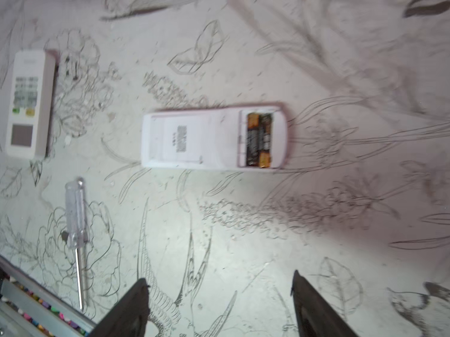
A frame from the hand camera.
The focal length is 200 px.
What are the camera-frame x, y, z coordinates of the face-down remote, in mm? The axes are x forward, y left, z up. 199, 36, 32
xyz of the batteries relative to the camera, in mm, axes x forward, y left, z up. 181, -34, 29
